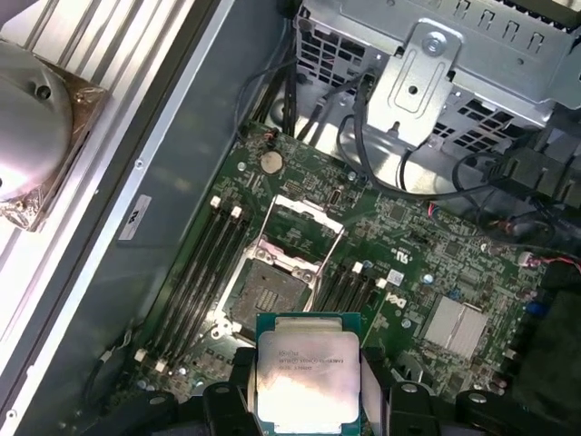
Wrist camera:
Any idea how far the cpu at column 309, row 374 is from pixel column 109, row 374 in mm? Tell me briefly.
Just about 225 mm.
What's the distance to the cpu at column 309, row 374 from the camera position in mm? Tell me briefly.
The depth is 151 mm.
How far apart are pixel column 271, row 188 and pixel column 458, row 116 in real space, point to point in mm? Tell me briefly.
Looks like 167 mm.
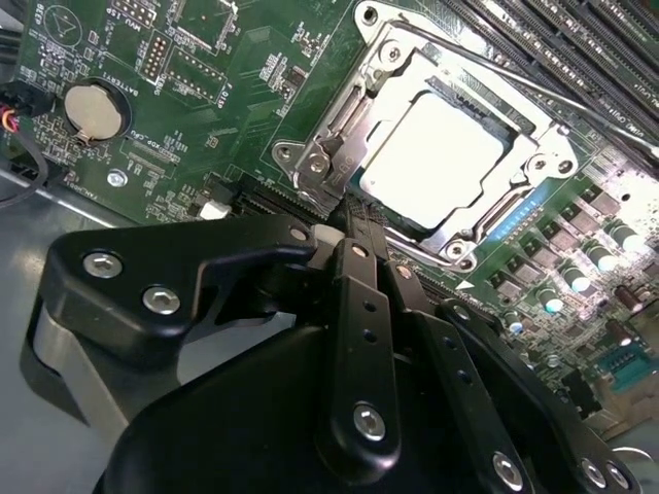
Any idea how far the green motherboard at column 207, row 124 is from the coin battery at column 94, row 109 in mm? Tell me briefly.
Just about 39 mm.
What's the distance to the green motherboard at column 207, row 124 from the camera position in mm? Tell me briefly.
The depth is 153 mm.
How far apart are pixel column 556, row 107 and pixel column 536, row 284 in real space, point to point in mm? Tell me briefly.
Looks like 82 mm.
